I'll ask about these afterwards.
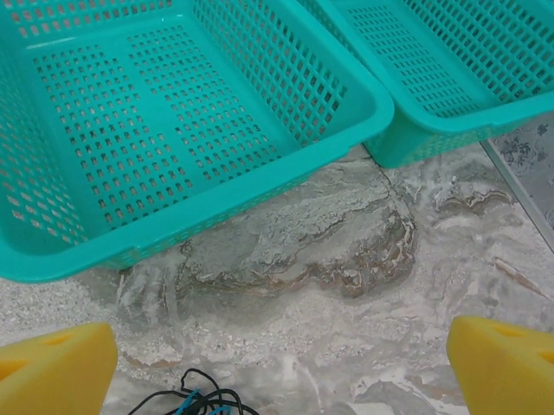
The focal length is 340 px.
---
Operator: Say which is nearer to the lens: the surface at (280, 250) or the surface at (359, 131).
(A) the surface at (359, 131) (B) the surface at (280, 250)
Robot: A
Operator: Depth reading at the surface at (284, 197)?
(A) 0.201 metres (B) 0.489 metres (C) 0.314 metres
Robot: C
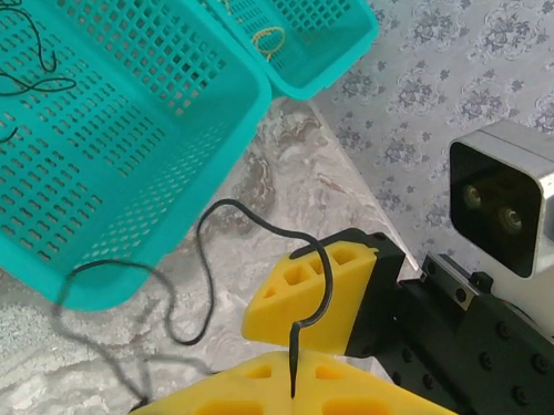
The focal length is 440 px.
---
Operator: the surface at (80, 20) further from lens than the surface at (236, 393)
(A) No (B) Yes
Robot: B
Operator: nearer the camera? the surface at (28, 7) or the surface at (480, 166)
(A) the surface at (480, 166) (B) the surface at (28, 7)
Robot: A
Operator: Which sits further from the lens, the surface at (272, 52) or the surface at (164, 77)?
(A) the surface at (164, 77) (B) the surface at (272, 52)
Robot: B
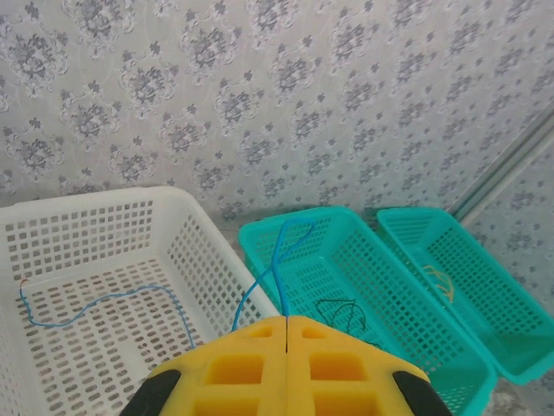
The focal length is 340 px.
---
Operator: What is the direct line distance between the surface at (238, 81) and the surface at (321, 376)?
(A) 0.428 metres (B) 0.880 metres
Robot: A
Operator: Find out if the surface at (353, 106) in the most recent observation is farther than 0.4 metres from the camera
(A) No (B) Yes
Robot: B
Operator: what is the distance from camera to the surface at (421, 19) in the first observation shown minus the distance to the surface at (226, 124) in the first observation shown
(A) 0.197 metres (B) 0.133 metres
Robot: B
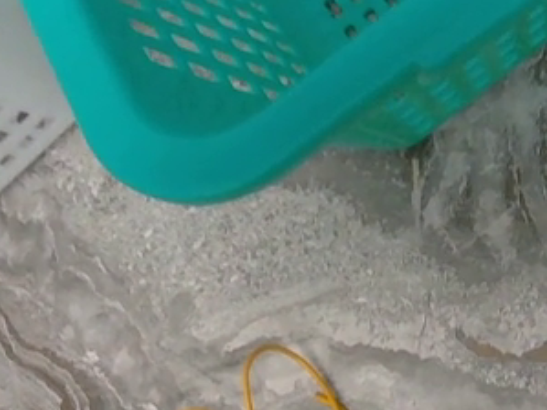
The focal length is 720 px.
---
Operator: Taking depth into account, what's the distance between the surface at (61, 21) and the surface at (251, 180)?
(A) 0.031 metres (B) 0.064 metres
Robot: B
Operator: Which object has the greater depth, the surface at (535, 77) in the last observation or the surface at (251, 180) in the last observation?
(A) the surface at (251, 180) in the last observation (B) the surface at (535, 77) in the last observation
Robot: B
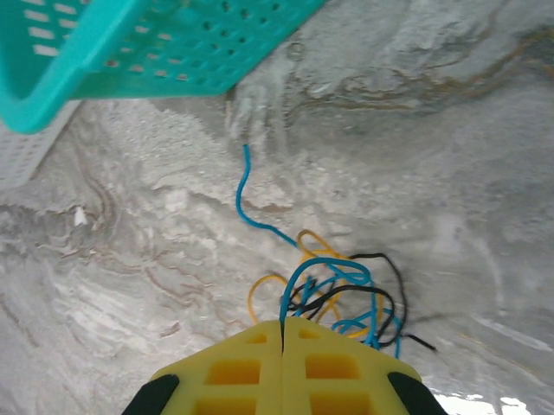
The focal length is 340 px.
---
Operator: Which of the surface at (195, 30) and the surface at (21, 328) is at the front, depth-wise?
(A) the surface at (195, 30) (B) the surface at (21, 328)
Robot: A
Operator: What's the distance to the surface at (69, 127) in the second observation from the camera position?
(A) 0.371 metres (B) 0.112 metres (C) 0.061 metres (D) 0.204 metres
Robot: A
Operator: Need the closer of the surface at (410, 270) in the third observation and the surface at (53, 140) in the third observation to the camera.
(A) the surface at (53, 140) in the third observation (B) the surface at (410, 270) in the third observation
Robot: A
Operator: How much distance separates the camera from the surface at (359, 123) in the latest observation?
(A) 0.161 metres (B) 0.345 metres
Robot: A
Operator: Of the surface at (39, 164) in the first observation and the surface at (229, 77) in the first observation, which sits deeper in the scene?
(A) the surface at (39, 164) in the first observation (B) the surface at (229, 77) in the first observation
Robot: B
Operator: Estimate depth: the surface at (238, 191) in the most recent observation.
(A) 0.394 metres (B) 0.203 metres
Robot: B
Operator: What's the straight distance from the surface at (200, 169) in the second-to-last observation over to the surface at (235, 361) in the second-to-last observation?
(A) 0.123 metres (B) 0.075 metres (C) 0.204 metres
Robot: A
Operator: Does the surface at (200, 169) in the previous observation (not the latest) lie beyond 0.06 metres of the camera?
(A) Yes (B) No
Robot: A
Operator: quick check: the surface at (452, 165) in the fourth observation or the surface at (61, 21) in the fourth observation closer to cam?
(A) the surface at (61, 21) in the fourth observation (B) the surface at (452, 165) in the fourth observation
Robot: A
